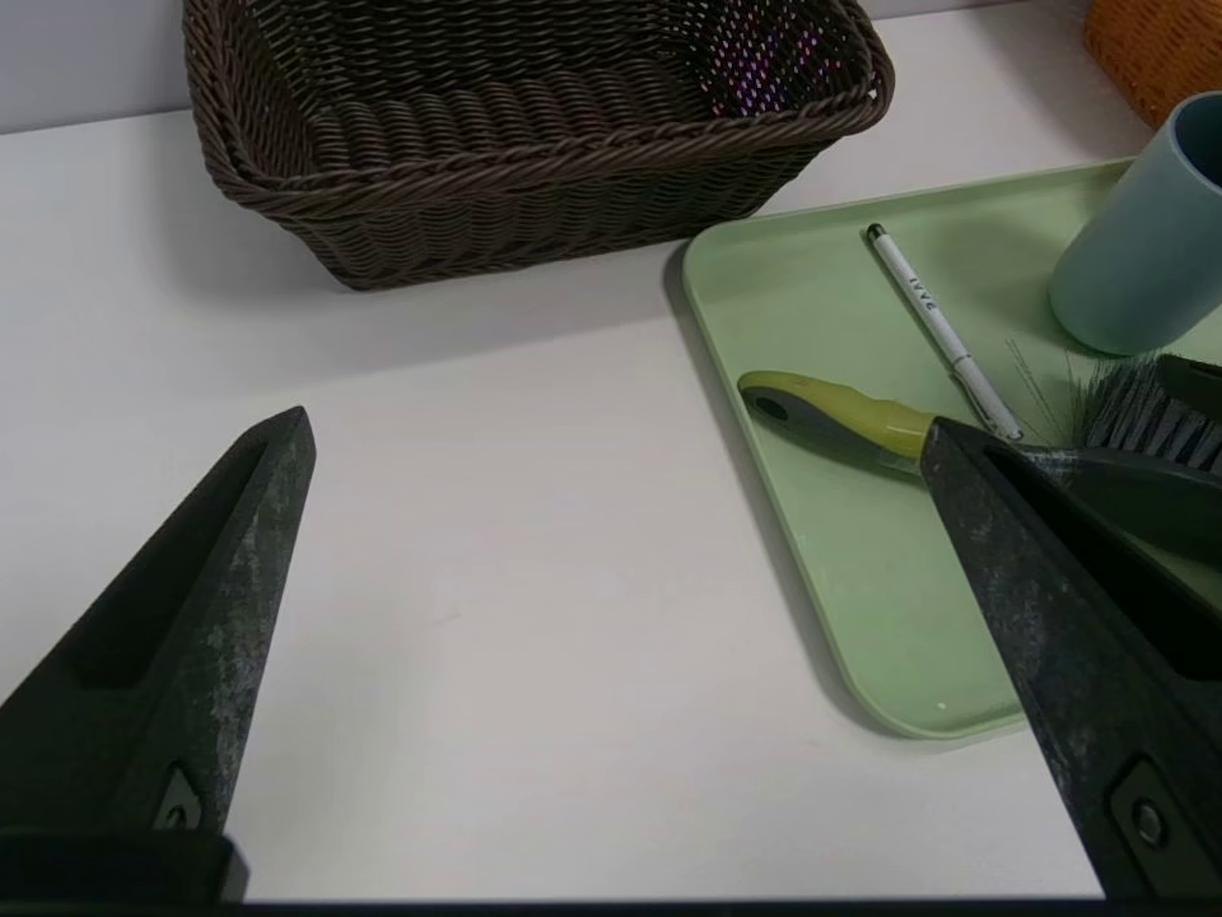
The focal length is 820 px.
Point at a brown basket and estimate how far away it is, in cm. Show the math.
Position in the image: (624, 142)
Endpoints: (203, 144), (829, 144)
Size in pixels = 829 - 203 = 626 px
Actual size ~ 26.2 cm
Depth = focal length * actual size / size in pixels = 820 * 26.2 / 626 = 34.3 cm
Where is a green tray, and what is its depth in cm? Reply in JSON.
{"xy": [793, 297], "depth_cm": 41.9}
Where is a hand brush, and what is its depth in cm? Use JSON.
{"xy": [1167, 501], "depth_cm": 33.2}
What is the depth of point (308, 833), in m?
0.30
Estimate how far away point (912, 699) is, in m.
0.32
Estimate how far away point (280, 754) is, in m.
0.31
